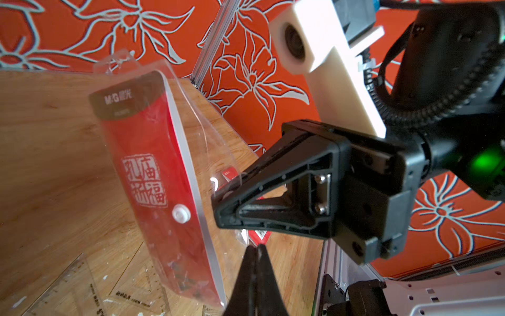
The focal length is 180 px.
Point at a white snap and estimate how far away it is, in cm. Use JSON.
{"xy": [181, 213], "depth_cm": 11.9}
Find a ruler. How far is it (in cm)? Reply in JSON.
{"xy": [71, 297], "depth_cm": 20.4}
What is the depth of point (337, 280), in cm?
47.8
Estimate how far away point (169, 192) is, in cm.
11.7
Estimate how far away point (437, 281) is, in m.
0.300
